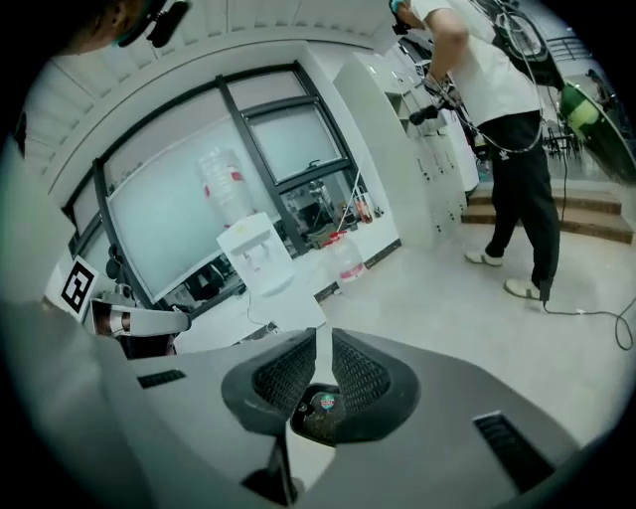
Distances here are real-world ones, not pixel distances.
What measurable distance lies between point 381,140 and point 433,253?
3.602 ft

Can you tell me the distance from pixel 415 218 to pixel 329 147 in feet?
3.916

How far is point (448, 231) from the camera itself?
1192 millimetres

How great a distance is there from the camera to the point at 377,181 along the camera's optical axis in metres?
1.364

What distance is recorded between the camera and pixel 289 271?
87.4cm

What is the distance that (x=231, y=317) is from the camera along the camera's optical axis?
109.6 cm

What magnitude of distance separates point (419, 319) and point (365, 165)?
4.696 feet

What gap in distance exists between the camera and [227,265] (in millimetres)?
1346

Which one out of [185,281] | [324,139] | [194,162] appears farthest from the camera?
[324,139]

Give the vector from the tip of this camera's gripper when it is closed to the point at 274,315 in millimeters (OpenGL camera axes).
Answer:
(-282, -322, -785)

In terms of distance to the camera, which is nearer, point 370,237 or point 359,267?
point 359,267

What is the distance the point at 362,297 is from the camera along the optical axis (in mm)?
1130

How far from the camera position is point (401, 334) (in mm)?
694

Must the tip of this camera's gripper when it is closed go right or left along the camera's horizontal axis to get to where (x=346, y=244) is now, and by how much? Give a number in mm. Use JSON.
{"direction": "right", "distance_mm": 194}

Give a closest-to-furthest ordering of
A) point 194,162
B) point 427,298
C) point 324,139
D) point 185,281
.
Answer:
point 427,298 < point 194,162 < point 185,281 < point 324,139

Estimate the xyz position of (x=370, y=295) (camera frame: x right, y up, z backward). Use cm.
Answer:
(38.2, -30.5, -110.9)

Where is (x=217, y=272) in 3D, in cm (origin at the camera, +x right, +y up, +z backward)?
(-102.9, -16.6, -132.1)

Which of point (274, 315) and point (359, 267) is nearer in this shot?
point (274, 315)

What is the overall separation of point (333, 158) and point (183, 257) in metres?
1.873

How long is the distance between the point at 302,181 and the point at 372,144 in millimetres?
754

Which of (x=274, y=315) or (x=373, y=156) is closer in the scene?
(x=274, y=315)

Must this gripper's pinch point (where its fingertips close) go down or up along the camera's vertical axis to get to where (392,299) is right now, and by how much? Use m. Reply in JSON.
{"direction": "down", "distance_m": 0.247}

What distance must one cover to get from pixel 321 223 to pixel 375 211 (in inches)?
23.25

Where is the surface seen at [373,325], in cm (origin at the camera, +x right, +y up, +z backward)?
(32.2, -42.5, -84.7)

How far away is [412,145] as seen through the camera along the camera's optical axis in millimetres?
918

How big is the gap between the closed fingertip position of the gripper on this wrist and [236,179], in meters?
0.931

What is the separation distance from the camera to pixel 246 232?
0.753 m
